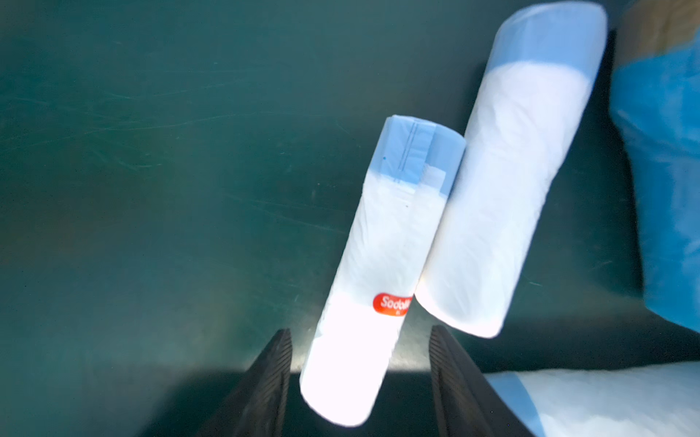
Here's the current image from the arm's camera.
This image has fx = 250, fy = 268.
The white roll at 378,246 measures 39 millimeters across.
From the lens, the white roll at 378,246 is about 118 millimeters away.
Measured end to end, the white roll at 378,246 is approximately 142 millimeters.
